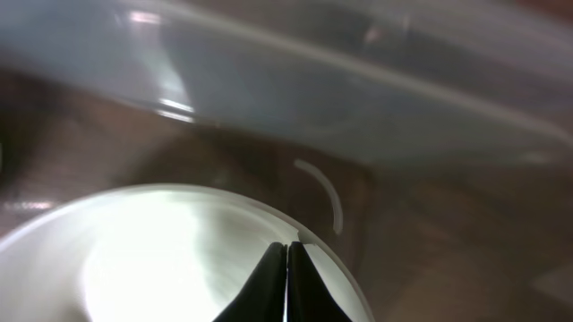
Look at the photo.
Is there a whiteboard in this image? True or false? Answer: False.
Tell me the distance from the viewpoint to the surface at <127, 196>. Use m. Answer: About 0.124 meters.
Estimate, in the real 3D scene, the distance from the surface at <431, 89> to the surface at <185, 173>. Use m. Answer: About 0.123 meters.
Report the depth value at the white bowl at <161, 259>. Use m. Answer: About 0.129 meters.
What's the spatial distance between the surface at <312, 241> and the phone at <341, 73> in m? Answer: Can't see any phone.
